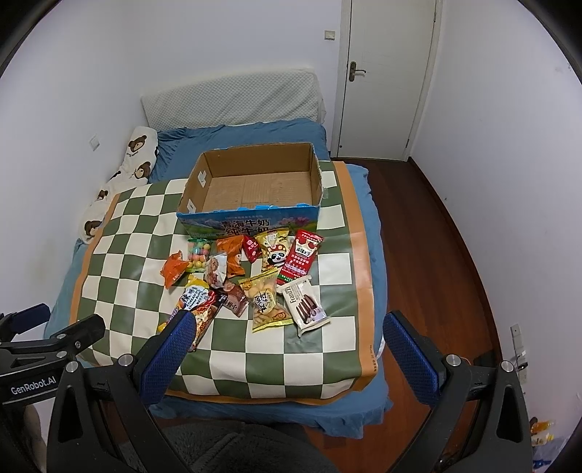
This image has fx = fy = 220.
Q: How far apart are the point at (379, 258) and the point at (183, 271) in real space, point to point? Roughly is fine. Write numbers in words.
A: eighteen inches
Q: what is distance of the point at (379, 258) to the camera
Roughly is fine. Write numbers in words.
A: twenty inches
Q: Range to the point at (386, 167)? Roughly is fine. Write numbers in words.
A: seventy-nine inches
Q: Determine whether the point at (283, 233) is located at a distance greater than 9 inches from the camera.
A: yep
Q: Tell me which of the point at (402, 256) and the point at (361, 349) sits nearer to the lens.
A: the point at (361, 349)
